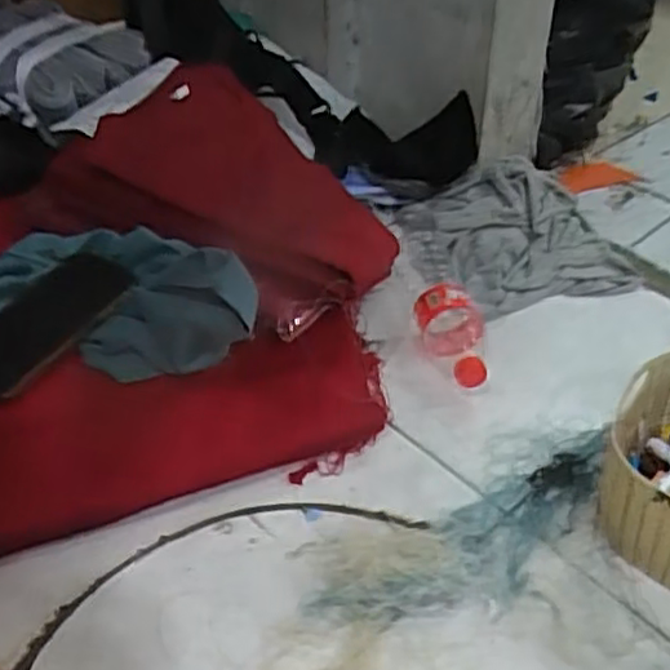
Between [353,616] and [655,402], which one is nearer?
[353,616]

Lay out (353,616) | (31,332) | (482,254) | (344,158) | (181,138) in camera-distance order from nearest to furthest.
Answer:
(353,616)
(31,332)
(181,138)
(482,254)
(344,158)

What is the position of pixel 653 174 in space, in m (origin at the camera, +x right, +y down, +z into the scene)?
(0.537, -0.270, 1.339)

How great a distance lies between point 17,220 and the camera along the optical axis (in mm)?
813

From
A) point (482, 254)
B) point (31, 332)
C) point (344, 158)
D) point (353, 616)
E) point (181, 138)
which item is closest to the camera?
point (353, 616)

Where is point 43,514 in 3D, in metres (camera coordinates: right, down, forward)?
(-0.239, 0.147, 0.655)

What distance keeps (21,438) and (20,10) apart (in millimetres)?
703

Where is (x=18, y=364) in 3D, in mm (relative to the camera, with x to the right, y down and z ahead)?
(-277, 26, 694)

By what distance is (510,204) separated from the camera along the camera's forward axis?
1.003 m

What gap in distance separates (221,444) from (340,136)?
1.596 ft

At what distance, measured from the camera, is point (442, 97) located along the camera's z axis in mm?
1132

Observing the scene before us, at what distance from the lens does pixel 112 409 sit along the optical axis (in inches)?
26.87

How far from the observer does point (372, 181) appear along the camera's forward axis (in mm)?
1043

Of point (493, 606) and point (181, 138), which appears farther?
point (181, 138)

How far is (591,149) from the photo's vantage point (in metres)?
1.424

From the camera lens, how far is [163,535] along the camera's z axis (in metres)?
0.672

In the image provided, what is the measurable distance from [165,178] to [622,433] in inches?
20.62

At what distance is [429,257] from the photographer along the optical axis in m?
0.942

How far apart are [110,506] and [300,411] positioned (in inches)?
7.22

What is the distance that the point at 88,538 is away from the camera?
662mm

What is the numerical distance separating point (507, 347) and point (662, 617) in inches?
12.88

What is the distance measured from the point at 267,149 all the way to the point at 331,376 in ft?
0.996

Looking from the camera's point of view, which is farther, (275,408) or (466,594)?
(275,408)
